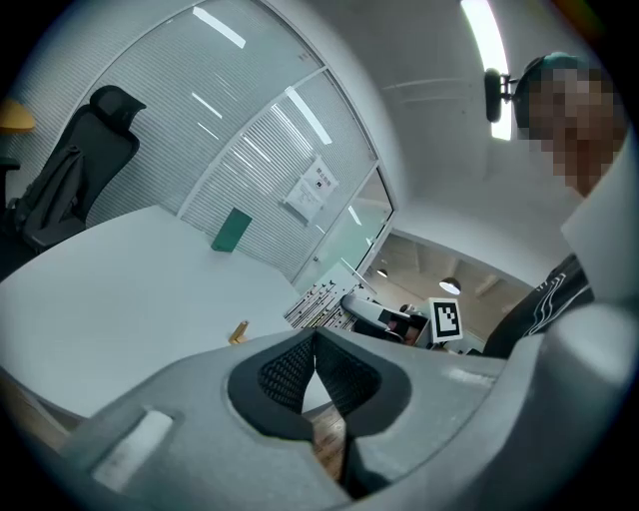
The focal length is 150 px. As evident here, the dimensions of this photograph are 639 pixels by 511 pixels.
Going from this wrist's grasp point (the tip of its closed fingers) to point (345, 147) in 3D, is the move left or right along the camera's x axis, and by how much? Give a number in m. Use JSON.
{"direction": "right", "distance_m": 0.269}

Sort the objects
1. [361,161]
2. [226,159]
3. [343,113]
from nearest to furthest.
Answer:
[226,159] → [343,113] → [361,161]

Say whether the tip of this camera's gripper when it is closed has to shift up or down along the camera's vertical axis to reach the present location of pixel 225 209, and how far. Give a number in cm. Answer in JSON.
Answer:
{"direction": "up", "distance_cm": 34.5}

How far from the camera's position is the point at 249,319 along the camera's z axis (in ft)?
1.434

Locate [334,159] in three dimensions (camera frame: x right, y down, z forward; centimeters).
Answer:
(16.5, -85.4, 123.8)

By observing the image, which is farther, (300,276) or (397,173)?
(397,173)

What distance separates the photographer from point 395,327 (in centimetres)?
18.9

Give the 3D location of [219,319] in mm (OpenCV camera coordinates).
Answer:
(-263, 181, 345)

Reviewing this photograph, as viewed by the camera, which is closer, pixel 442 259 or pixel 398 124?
pixel 398 124

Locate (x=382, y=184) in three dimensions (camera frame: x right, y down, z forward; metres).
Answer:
(0.902, -0.940, 1.860)

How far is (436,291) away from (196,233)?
19.474 ft

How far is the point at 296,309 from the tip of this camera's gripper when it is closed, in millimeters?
125

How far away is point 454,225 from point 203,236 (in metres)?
2.809

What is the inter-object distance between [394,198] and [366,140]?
3.182 feet

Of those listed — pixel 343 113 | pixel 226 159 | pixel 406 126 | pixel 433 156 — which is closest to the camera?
pixel 226 159

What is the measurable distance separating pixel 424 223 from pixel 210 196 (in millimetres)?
2572

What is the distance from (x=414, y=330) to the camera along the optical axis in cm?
18.1

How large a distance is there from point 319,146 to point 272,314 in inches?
50.22

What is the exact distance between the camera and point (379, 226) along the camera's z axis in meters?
2.185

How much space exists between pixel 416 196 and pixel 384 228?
0.908 metres

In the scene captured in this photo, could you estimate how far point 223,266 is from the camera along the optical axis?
642 millimetres

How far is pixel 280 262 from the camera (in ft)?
4.302

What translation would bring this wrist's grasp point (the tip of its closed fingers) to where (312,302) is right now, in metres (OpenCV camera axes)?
(-0.016, 0.025, 0.118)

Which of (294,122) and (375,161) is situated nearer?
(294,122)

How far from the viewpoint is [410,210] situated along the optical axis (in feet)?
7.173

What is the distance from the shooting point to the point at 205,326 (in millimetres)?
290

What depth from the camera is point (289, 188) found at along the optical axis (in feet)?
3.635
